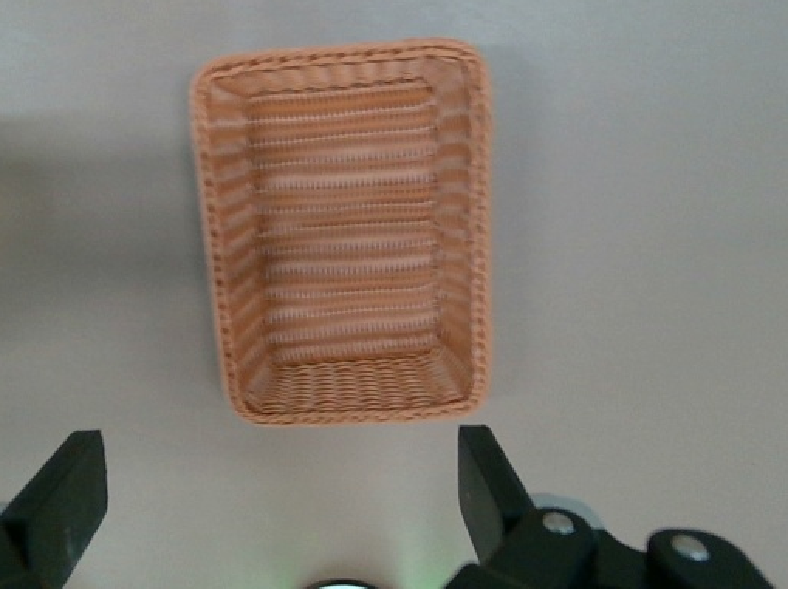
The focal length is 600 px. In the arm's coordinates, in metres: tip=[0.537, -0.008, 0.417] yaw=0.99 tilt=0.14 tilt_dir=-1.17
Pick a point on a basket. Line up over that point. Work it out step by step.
Basket: at (347, 229)
Going straight down, the gripper lands at: (339, 183)
Error right in the image ≈ 0.007 m
Error up in the image ≈ -0.044 m
Image right, in the arm's axes = (cos(yaw), sin(yaw)) = (cos(0.99), sin(0.99)) = (0.549, 0.836)
Image up, in the arm's axes = (-sin(yaw), cos(yaw)) = (-0.836, 0.549)
Move = error right * image right + error up * image up = 0.007 * (0.549, 0.836) + (-0.044) * (-0.836, 0.549) = (0.041, -0.018) m
New position = tip + move = (0.537, -0.008) + (0.041, -0.018) = (0.578, -0.026) m
Length of the move = sqrt(0.041^2 + (-0.018)^2) = 0.045 m
Already lined up (within 0.02 m)? 0.045 >= 0.02, so no
